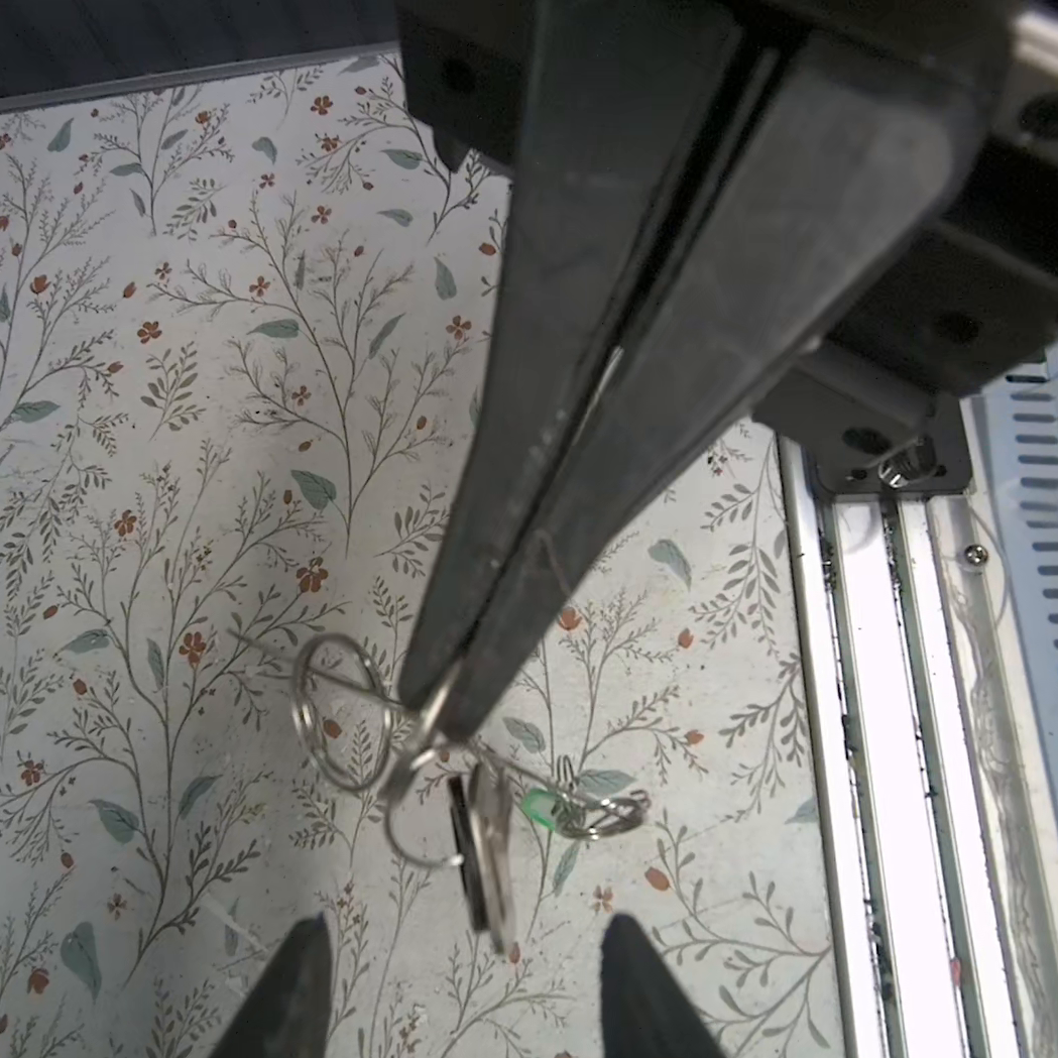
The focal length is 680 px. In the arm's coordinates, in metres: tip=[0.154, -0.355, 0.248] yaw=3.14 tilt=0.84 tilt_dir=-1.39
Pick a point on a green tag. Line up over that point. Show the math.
Green tag: pixel (537, 810)
Where the gripper would land: (558, 875)
Gap right in the image ≈ -0.008 m
Gap up in the image ≈ 0.026 m
Image right, in the arm's axes = (cos(yaw), sin(yaw)) = (cos(3.14), sin(3.14)) = (-1.000, 0.002)
Image up, in the arm's axes = (-sin(yaw), cos(yaw)) = (-0.002, -1.000)
Move = gap right × image right + gap up × image up = -0.008 × (-1.000, 0.002) + 0.026 × (-0.002, -1.000) = (0.008, -0.026) m
New position = tip + move = (0.154, -0.355) + (0.008, -0.026) = (0.162, -0.381) m
Length of the move = √(0.008² + (-0.026)²) = 0.027 m
Lined up before moving (within 0.02 m)? 0.027 ≥ 0.02, so no
